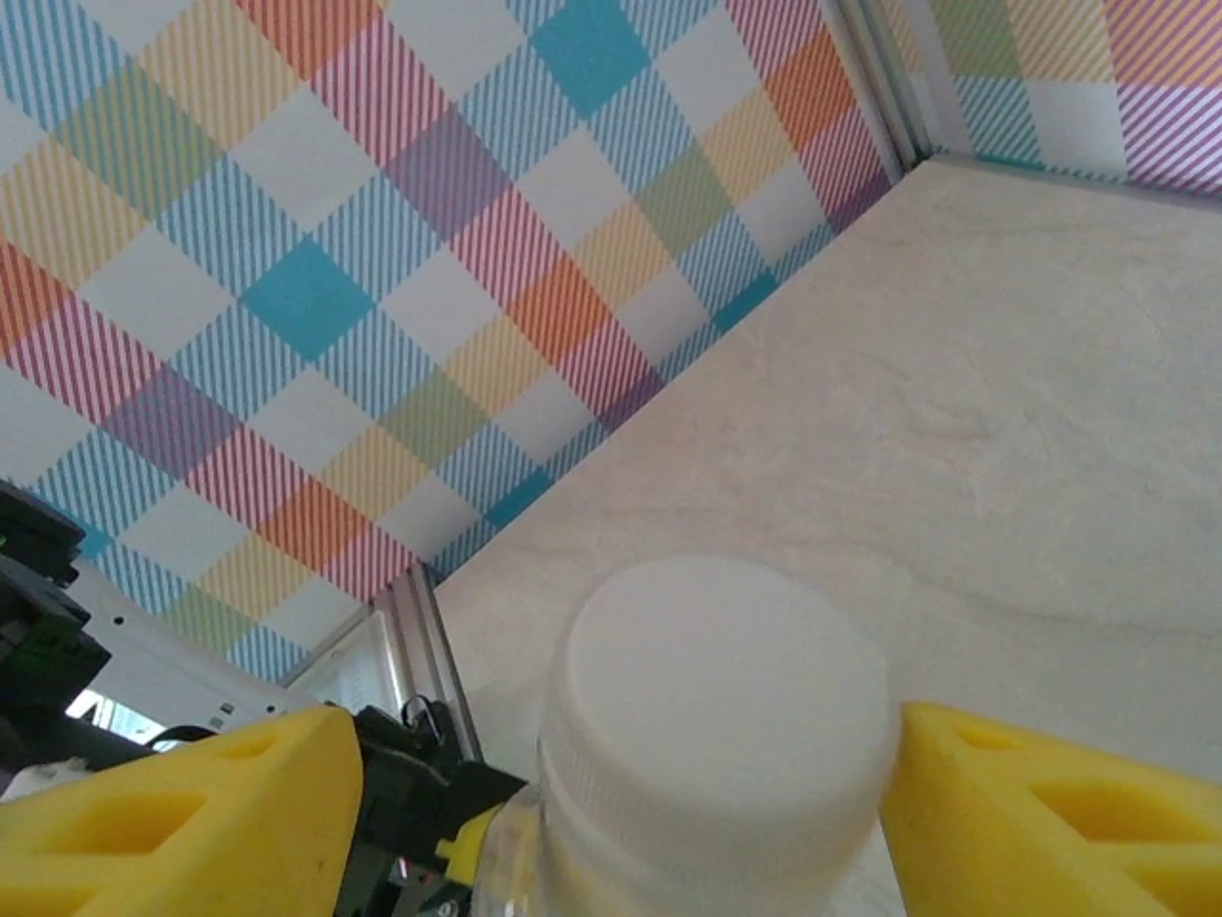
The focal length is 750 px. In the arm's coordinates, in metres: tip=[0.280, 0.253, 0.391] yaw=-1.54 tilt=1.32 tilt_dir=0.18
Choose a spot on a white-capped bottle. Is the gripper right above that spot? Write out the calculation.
White-capped bottle: at (716, 698)
Spot straight below the gripper: below the picture
Offset right in the picture: about 0.017 m
Offset up in the picture: about -0.002 m
Picture right, in the arm's axes = (cos(yaw), sin(yaw)) = (cos(-1.54), sin(-1.54)) = (0.031, -1.000)
Picture up, in the arm's axes = (-sin(yaw), cos(yaw)) = (1.000, 0.031)
Move = offset right * picture right + offset up * picture up = 0.017 * (0.031, -1.000) + (-0.002) * (1.000, 0.031) = (-0.001, -0.017) m
Target = tip + move = (0.280, 0.253) + (-0.001, -0.017) = (0.279, 0.236) m
Length of the move = sqrt((-0.001)^2 + (-0.017)^2) = 0.017 m
Lined up (within 0.02 m)? 0.017 < 0.02, so yes
